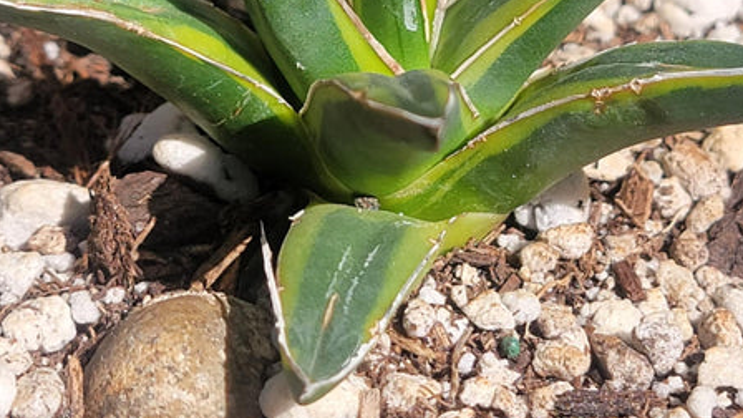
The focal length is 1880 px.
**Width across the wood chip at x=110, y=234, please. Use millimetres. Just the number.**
5

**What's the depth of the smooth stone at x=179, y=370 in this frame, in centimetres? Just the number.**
20.7

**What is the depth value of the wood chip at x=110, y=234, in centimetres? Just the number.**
22.4

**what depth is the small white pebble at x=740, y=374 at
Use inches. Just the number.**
8.7

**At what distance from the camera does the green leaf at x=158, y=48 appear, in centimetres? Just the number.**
20.8

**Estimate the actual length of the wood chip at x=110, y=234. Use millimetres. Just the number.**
14

